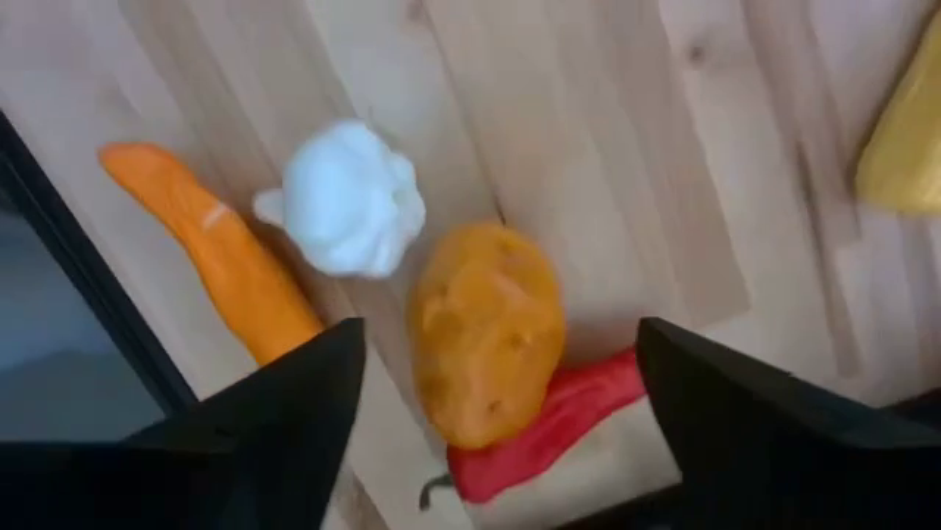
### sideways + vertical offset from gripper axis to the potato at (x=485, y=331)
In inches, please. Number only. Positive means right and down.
[-0.2, 1.2]

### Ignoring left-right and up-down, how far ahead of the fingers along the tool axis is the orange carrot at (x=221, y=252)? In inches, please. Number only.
3.5

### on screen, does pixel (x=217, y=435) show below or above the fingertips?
below

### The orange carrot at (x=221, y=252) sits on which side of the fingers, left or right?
left

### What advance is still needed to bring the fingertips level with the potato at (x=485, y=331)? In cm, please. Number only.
5.9

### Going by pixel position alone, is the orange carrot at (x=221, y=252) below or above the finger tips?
above

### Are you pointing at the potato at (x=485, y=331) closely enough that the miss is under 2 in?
yes

